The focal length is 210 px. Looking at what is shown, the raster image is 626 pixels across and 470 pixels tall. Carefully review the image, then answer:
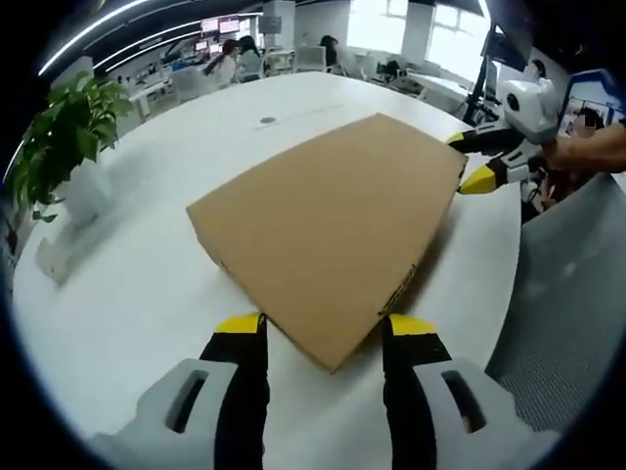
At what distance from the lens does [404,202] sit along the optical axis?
15.5cm

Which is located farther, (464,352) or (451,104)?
(451,104)

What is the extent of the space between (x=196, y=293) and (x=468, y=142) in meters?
0.388

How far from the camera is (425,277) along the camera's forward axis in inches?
8.41

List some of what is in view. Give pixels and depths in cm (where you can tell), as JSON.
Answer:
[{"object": "round white table", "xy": [147, 294]}, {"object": "green plant", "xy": [68, 137]}, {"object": "closed brown cardboard shoe box", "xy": [333, 230], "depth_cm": 13.3}]

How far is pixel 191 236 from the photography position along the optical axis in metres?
0.231

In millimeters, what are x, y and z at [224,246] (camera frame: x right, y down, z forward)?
(-63, 12, 123)

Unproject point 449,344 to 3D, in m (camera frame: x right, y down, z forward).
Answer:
(0.134, 0.122, 0.164)

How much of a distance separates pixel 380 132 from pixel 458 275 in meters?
0.201

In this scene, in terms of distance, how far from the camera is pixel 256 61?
190.2 cm

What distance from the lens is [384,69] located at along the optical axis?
10.929 ft

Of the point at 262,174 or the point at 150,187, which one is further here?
the point at 150,187

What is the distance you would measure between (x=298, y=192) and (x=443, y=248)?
0.205 m

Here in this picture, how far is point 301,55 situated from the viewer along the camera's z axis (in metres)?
2.229

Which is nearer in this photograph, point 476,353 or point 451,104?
point 476,353

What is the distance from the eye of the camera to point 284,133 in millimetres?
402

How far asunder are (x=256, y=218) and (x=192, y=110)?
2.441 ft

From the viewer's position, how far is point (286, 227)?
5.18 inches
